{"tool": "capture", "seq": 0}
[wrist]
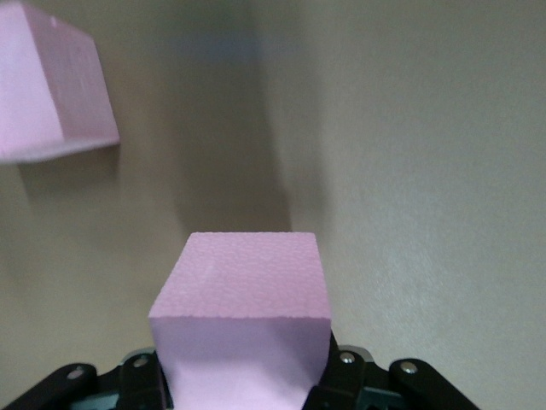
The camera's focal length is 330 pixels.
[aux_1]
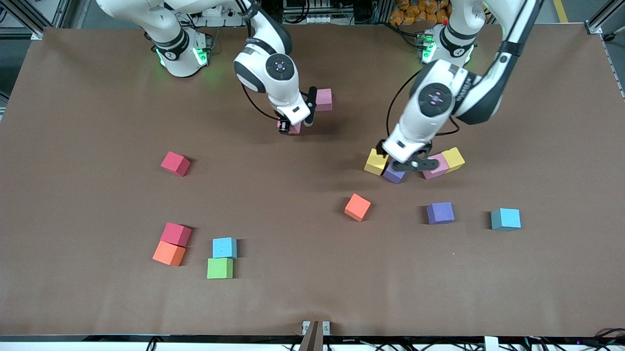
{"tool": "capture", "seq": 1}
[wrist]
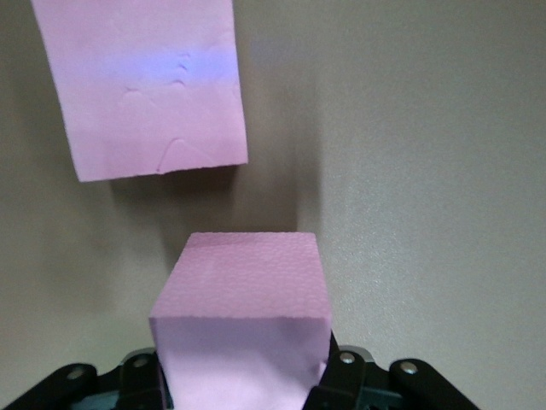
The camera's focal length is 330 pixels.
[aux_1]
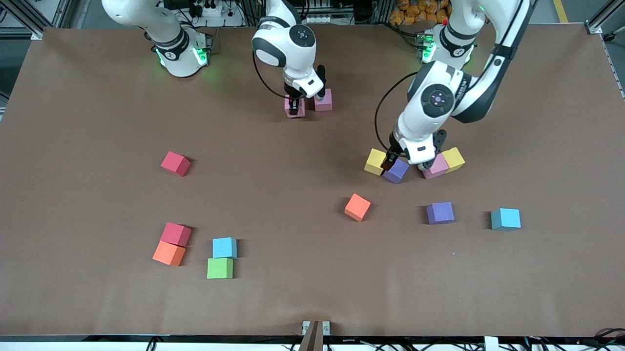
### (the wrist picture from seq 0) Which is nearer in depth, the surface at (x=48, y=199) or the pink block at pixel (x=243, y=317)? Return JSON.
{"answer": "pink block at pixel (x=243, y=317)"}

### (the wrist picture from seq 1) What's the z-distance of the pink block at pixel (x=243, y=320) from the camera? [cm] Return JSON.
{"answer_cm": 10}

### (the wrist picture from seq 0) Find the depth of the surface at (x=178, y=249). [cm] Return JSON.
{"answer_cm": 22}

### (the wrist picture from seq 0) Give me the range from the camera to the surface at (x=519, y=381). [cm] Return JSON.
{"answer_cm": 21}

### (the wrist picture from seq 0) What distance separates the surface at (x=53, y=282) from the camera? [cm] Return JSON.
{"answer_cm": 23}

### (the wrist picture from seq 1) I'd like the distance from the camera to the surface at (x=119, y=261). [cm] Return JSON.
{"answer_cm": 19}

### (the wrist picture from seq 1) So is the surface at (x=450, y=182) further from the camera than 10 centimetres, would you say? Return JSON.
{"answer": true}

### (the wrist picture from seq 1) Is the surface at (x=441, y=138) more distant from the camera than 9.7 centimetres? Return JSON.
{"answer": true}

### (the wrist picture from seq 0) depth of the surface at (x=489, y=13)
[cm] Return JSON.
{"answer_cm": 17}

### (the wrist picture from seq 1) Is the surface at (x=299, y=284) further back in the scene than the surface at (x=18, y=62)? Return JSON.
{"answer": false}

